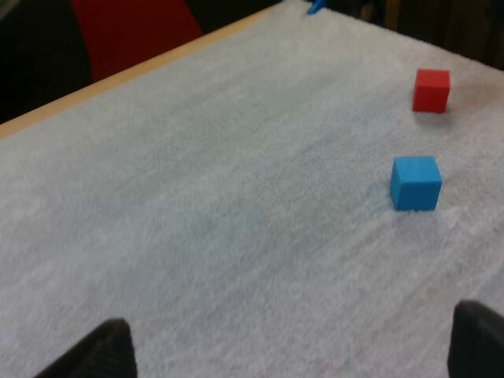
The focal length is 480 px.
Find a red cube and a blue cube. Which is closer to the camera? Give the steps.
Red cube: pixel (433, 82), depth: about 59.2 cm
Blue cube: pixel (417, 180), depth: about 45.9 cm
Comparison: 45.9 < 59.2
Closer: blue cube
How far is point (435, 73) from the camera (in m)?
0.606
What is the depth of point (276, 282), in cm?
42.7
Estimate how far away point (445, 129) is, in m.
0.578
